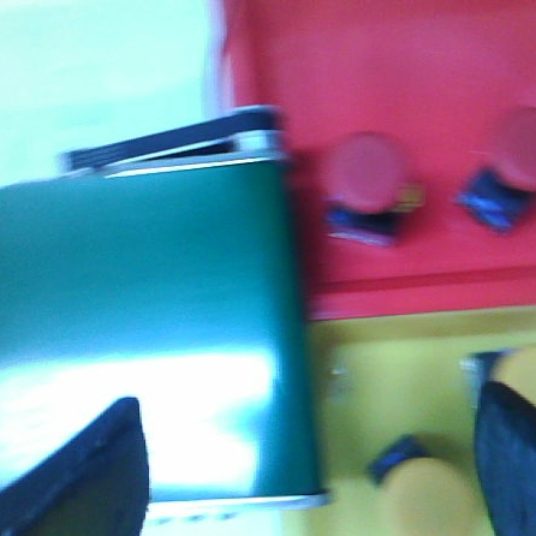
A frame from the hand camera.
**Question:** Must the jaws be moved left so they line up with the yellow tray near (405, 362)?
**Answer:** nope

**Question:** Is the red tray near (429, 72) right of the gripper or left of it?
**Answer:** Hmm, right.

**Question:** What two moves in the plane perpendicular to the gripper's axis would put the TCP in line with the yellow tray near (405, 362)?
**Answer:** It's 5.3 cm right and 8.7 cm down in the gripper's frame.

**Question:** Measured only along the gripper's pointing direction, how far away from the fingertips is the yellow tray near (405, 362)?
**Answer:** Around 18.6 cm forward.

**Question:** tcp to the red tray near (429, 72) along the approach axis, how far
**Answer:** Around 27.2 cm to go.

